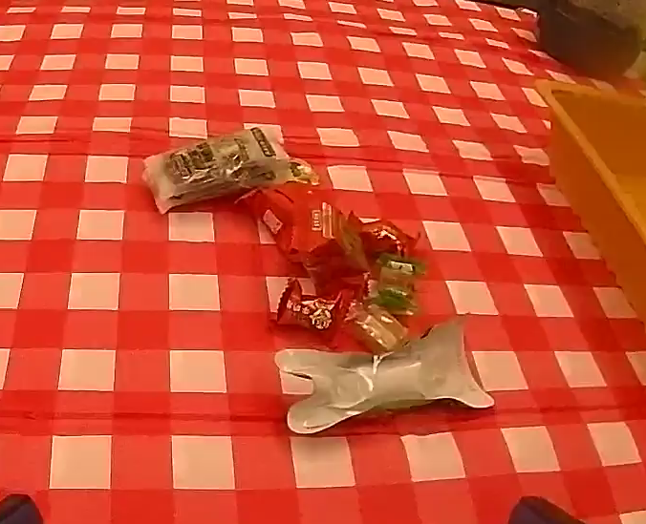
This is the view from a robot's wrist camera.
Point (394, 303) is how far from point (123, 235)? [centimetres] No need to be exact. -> 16 centimetres
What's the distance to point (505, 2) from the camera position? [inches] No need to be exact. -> 62 inches
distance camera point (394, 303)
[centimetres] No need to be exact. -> 40 centimetres
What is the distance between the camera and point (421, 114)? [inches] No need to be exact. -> 23 inches
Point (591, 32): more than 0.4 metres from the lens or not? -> yes
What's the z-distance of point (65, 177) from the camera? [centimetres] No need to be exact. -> 44 centimetres
